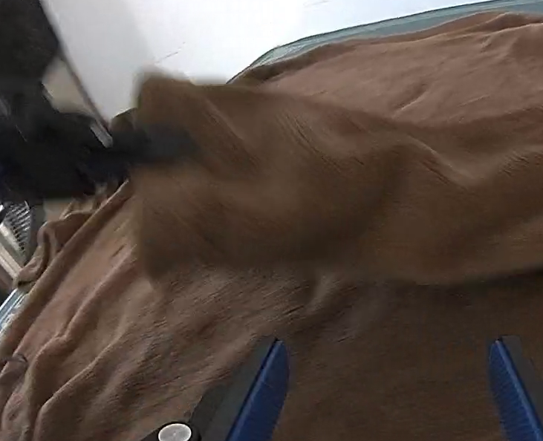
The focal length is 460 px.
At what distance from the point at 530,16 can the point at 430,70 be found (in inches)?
5.43

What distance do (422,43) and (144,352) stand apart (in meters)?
0.40

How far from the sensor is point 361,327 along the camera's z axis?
0.19m

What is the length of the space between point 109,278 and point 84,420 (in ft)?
0.39

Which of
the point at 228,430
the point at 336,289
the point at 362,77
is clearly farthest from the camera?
the point at 362,77

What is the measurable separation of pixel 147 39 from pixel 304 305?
3.239ft

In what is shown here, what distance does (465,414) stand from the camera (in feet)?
0.45

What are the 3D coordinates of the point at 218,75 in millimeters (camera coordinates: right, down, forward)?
(-127, -318, 984)

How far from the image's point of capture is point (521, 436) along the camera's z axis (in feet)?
0.23

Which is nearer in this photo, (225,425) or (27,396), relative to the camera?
(225,425)

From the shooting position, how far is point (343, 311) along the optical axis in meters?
0.20

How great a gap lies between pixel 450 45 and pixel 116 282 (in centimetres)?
37.3

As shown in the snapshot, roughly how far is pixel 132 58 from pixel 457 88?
38.05 inches

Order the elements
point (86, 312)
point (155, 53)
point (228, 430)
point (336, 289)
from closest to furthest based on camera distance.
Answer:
point (228, 430)
point (336, 289)
point (86, 312)
point (155, 53)

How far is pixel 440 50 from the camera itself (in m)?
0.41

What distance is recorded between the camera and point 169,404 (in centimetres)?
21.0

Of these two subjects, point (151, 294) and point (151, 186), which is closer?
point (151, 186)

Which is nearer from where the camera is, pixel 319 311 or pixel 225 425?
pixel 225 425

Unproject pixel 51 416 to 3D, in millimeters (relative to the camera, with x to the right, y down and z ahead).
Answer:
(-143, 116, 242)

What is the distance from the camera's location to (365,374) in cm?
17.2

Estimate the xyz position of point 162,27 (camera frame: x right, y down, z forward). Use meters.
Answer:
(-0.272, -0.435, 0.978)

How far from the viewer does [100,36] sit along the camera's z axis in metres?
1.10

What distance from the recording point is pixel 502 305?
16.0 centimetres
